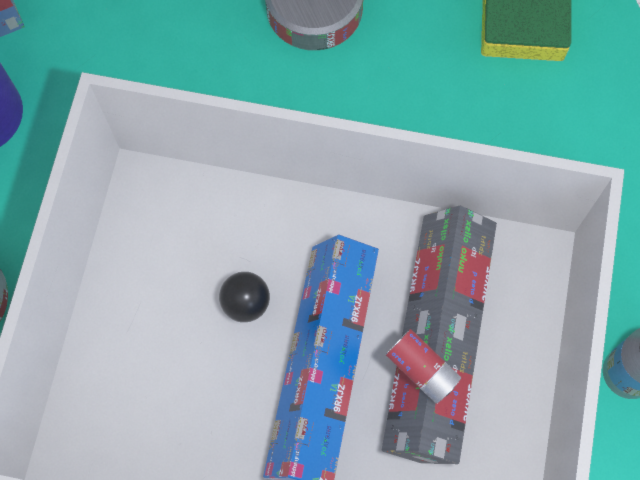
1. What's the distance from my viewpoint to the box at x=445, y=330, in inches? Format: JSON
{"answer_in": 30.1}
2. Judge whether the battery at x=423, y=366 lies more than 20 in away from the camera. Format: JSON
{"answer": true}
3. From the camera, how far is point x=33, y=257, in inches? Format: JSON
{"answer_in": 28.4}
4. How far is the ball at x=244, y=297 from where the picture was taken, in inches? Format: JSON
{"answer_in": 31.2}
5. What's the length of the vector from the ball at x=244, y=297 to the battery at x=423, y=366, in inches? Format: JSON
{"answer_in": 6.0}
6. Depth of point x=427, y=298 from the viewer, in inches? Format: JSON
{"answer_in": 31.0}
